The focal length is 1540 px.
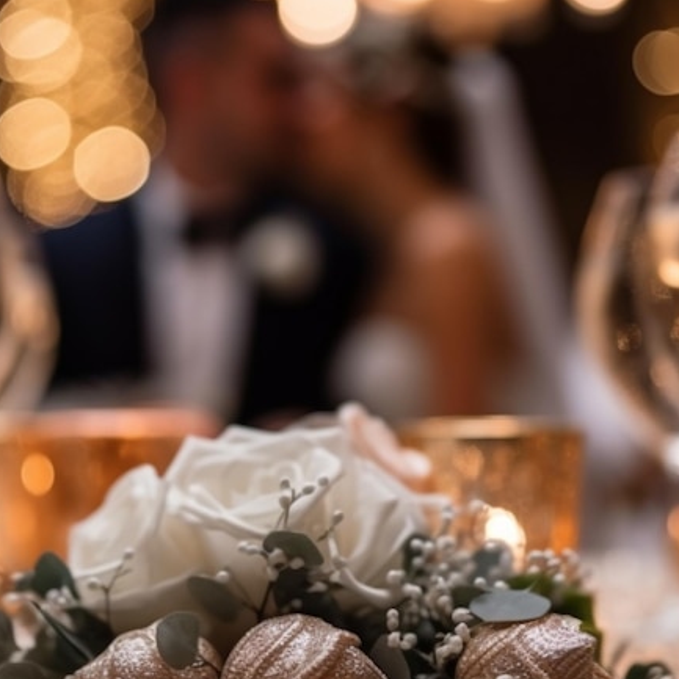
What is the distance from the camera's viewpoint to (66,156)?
5246 millimetres

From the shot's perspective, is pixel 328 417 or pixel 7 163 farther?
pixel 7 163

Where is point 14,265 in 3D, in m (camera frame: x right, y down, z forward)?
(-0.27, -0.06, 1.29)

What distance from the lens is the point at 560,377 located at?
10.2 feet

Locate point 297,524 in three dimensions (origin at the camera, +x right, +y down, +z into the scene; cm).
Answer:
(-2, 7, 59)

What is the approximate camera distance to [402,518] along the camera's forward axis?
61 cm

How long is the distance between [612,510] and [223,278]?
1.32 m

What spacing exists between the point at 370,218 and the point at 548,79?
2.72m

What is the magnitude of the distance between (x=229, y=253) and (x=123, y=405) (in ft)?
3.21

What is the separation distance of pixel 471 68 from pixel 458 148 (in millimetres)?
241

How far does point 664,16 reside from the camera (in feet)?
18.2

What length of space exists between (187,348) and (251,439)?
8.29ft

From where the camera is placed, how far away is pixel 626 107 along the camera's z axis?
18.3 ft

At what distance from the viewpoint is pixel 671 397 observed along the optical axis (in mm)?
921

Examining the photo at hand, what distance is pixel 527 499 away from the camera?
31.0 inches

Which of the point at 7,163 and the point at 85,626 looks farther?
the point at 7,163

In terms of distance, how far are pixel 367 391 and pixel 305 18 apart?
2036mm

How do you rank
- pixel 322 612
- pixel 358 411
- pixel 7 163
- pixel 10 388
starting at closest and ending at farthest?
pixel 322 612
pixel 358 411
pixel 10 388
pixel 7 163

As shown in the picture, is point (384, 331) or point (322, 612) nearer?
point (322, 612)

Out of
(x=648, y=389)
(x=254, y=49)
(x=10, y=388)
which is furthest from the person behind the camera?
(x=254, y=49)

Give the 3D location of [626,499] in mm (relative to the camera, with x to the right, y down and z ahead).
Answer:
(349, 195, 1878)

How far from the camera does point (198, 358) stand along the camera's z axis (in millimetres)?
3128

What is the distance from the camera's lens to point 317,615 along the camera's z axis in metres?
0.59
